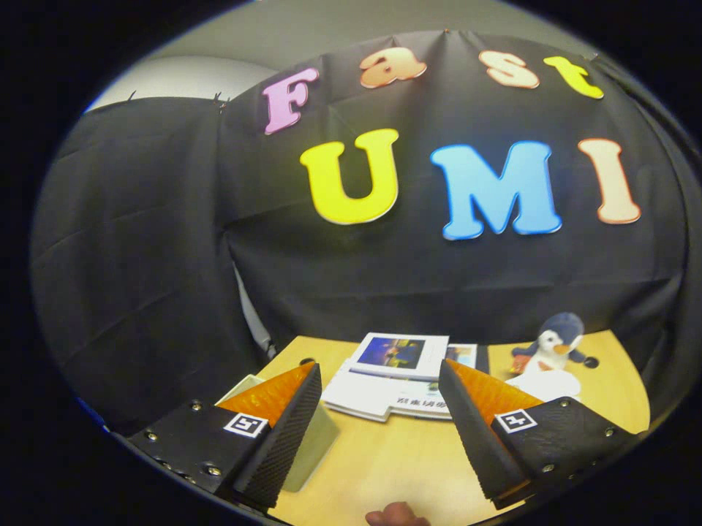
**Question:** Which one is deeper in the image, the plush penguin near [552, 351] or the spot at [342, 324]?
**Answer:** the spot at [342, 324]

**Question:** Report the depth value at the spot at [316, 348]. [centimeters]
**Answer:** 81.4 cm

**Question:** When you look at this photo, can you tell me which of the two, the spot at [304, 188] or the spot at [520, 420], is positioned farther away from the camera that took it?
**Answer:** the spot at [304, 188]

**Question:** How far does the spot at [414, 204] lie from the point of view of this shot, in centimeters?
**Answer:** 66.0 cm

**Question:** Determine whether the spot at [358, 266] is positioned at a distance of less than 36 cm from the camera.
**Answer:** no

